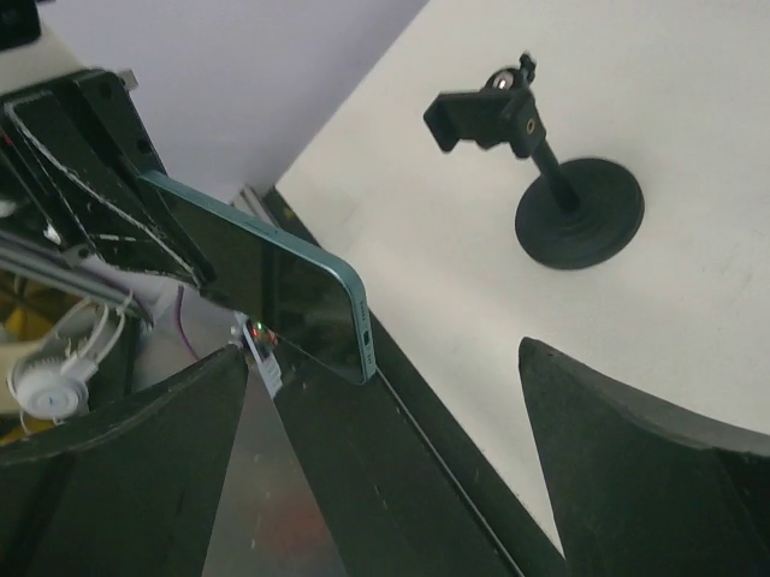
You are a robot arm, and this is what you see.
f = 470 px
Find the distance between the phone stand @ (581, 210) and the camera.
16.2in
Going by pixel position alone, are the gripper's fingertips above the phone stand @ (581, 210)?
no
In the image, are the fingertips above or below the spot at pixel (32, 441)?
above
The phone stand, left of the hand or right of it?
right
